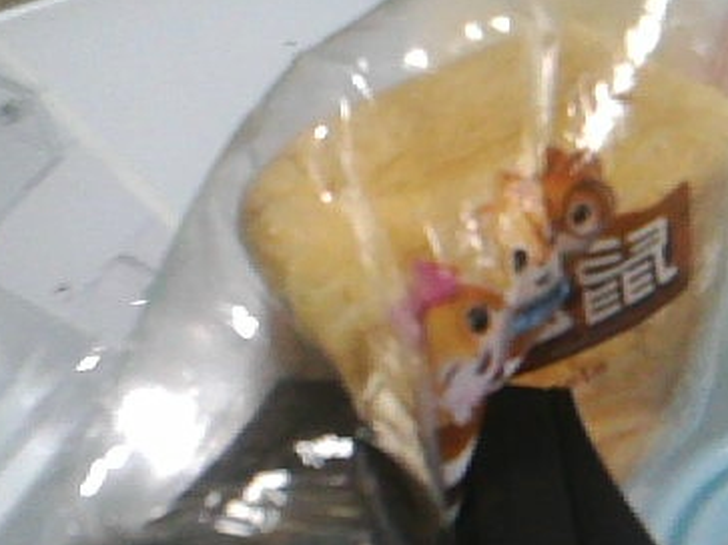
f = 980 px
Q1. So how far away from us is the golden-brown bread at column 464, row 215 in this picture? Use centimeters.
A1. 10.8 cm

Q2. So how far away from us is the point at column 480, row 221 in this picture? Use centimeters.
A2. 10.8 cm

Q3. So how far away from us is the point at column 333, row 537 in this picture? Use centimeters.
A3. 8.5 cm

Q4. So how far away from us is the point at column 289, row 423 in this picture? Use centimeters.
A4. 9.7 cm

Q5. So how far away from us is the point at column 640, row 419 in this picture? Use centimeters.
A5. 13.8 cm

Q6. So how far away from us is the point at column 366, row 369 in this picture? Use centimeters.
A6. 10.0 cm

